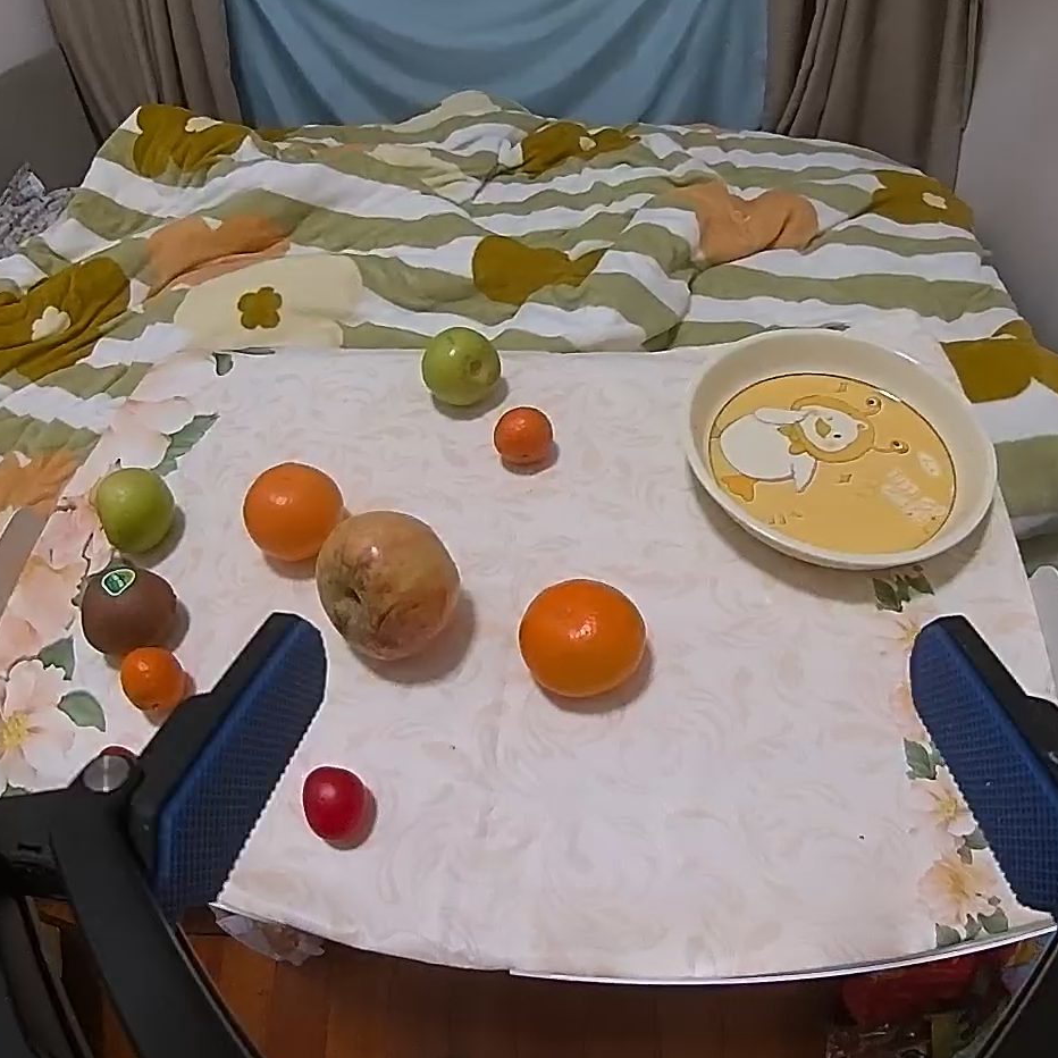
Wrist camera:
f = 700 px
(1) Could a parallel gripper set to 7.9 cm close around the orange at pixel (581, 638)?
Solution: yes
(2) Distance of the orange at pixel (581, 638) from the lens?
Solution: 30.4 cm
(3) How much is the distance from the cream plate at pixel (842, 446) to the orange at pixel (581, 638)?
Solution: 22.5 cm
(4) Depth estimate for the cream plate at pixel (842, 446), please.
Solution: 43.6 cm
